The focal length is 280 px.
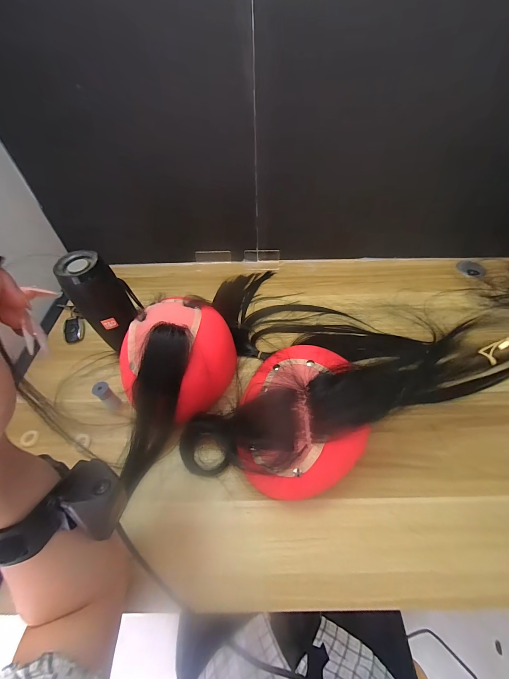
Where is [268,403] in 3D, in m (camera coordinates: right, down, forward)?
(0.016, 0.073, 0.318)

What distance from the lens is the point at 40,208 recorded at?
552 millimetres

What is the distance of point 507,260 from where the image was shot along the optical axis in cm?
61.8

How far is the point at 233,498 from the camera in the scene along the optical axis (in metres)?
0.35

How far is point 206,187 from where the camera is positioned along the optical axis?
57.8 centimetres

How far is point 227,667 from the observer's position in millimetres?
390

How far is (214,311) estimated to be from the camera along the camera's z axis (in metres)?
0.43

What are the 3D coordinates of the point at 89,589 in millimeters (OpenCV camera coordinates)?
(-149, 226, 252)

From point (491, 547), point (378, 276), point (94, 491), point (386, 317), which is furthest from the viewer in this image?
point (378, 276)

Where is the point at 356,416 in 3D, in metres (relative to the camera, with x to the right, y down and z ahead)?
(0.105, 0.080, 0.287)

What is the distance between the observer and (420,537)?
328 mm

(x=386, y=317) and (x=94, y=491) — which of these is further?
(x=386, y=317)

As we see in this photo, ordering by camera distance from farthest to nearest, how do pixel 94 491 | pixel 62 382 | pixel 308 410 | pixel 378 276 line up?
pixel 378 276 → pixel 62 382 → pixel 308 410 → pixel 94 491

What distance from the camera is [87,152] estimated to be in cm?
46.9

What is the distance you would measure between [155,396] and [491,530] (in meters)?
0.44

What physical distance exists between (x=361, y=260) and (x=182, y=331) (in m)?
0.49

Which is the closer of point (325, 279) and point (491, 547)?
point (491, 547)

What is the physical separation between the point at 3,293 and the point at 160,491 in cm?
30.4

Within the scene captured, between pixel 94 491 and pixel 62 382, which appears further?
pixel 62 382

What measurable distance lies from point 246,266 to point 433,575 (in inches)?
23.57

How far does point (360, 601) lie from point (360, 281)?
0.54m

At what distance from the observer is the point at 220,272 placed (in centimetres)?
64.1

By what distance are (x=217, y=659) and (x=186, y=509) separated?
0.27 m
